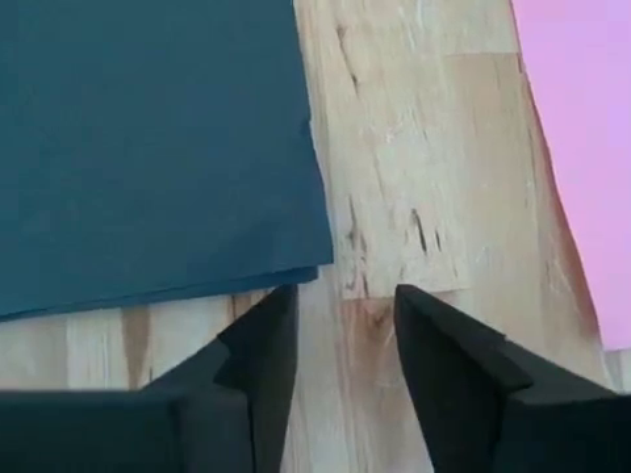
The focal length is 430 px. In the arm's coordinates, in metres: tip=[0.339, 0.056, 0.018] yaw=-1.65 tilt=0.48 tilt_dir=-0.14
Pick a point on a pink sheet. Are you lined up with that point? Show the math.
Pink sheet: at (630, 59)
Going straight down, the gripper lands at: (341, 306)
Gap right in the picture: about 0.107 m
Gap up in the picture: about 0.089 m
Picture right, in the arm's axes = (cos(yaw), sin(yaw)) = (cos(-1.65), sin(-1.65)) = (-0.079, -0.997)
Picture up, in the arm's axes = (-sin(yaw), cos(yaw)) = (0.997, -0.079)
Move = gap right * picture right + gap up * picture up = 0.107 * (-0.079, -0.997) + 0.089 * (0.997, -0.079) = (0.080, -0.114) m
Target = tip + move = (0.339, 0.056) + (0.080, -0.114) = (0.419, -0.058) m
Distance to move = sqrt(0.080^2 + (-0.114)^2) = 0.139 m
Lined up (within 0.02 m)? 0.139 >= 0.02, so no
